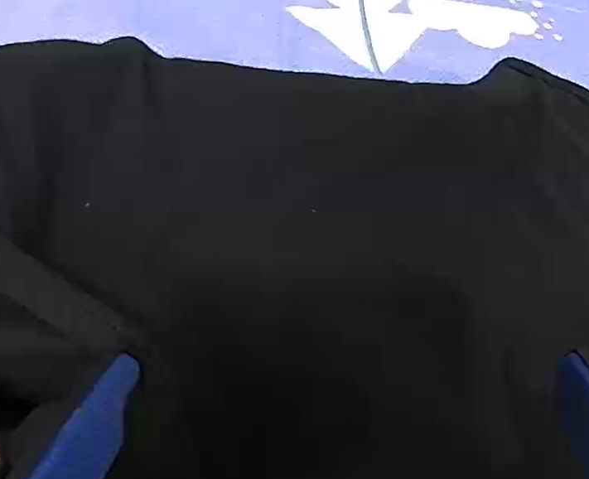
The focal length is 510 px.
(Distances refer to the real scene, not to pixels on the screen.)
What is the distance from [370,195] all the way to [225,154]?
0.05 m

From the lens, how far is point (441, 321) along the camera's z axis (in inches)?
5.90

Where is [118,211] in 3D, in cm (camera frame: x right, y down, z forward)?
(-5.3, -0.8, 14.8)

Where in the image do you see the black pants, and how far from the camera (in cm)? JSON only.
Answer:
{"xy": [346, 279], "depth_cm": 15.1}

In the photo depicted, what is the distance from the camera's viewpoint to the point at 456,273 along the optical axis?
0.16 meters

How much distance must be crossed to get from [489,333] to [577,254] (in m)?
0.05

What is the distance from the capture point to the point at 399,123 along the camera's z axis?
185 mm

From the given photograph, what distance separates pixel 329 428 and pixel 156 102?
0.385ft

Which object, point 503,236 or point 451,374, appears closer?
point 451,374

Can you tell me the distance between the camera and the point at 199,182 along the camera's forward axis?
157 mm

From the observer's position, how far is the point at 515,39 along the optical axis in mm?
273

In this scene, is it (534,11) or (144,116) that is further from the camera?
(534,11)

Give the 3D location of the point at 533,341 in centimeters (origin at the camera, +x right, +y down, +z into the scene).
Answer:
(7.7, 3.4, 15.0)

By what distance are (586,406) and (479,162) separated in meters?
0.12

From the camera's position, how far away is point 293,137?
173 millimetres

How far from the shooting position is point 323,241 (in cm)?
15.5

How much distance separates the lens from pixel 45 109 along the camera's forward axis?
5.96 inches

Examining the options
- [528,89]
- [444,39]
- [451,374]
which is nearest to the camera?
[451,374]
